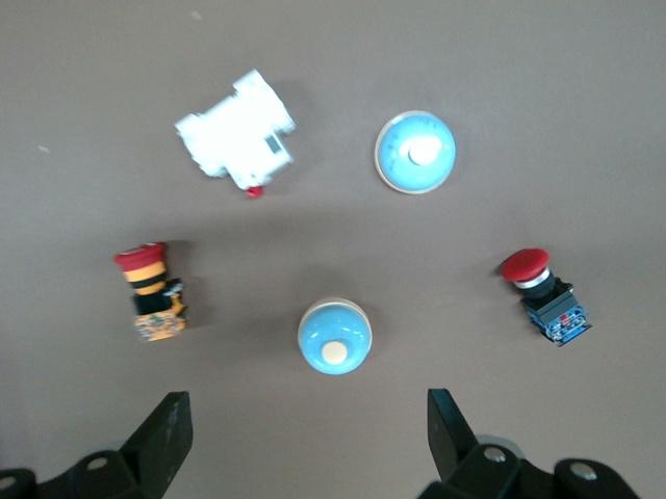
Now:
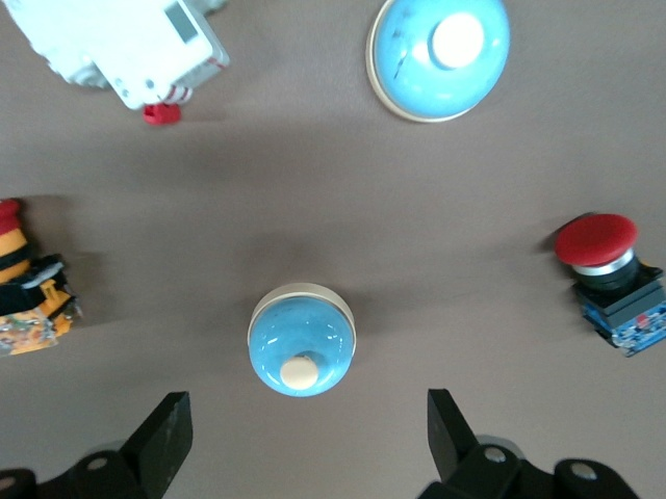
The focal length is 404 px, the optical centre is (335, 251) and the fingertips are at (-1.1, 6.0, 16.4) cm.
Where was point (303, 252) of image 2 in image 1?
[336, 277]
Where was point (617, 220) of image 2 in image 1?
[538, 251]
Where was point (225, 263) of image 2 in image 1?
[284, 284]
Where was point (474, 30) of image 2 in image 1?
[433, 144]
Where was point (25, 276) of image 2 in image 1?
[163, 289]
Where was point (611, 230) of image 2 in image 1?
[534, 257]
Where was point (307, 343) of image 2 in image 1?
[339, 334]
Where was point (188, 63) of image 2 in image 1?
[275, 164]
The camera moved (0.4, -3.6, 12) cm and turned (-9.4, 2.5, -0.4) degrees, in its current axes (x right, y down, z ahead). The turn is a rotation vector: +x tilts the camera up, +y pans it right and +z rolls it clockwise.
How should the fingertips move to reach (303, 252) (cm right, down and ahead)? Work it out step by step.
In image 1: (336, 277)
Lens distortion: small
Without the rotation = (336, 277) rotated by (9.4, -2.5, 0.4) degrees = (318, 210)
Parallax in y = 210 − 252 = -42 px
Pixels from centre = 210 − 251 = -41 px
Depth = (focal length × move down − pixels from centre × move ahead) / parallax = (404 × (-3.6) − (-41) × 12) / (-42) = (-1454.4 − (-492)) / (-42) = -962.4 / (-42) = 22.9 cm
Right of the camera = (x − centre x) × depth / focal length = (303 − 335) × 22.9 / 404 = -1.8 cm
Down from the camera = (y − centre y) × depth / focal length = (252 − 251) × 22.9 / 404 = 0.1 cm
Offset = (right, down, depth) − fingertips = (-1.8, 0.1, 22.9) − (-1.1, 6.0, 16.4) = (-0.7, -5.9, 6.5) cm
Between the fingers? no
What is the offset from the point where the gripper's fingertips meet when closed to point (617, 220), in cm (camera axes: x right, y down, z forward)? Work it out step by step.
In image 1: (538, 251)
Lens distortion: small
Without the rotation = (538, 251) rotated by (9.4, -2.5, 0.4) degrees = (519, 186)
Parallax in x = 519 − 617 = -98 px
Pixels from centre = 519 − 335 = 184 px
Depth = (focal length × move right − pixels from centre × move ahead) / parallax = (404 × 0.4 − 184 × 12) / (-98) = (161.6 − 2208) / (-98) = -2046.4 / (-98) = 20.9 cm
Right of the camera ≈ 14.8 cm
Down from the camera ≈ -1.6 cm
Offset = (right, down, depth) − fingertips = (14.8, -1.6, 20.9) − (-1.1, 6.0, 16.4) = (15.9, -7.6, 4.5) cm
Between the fingers? no
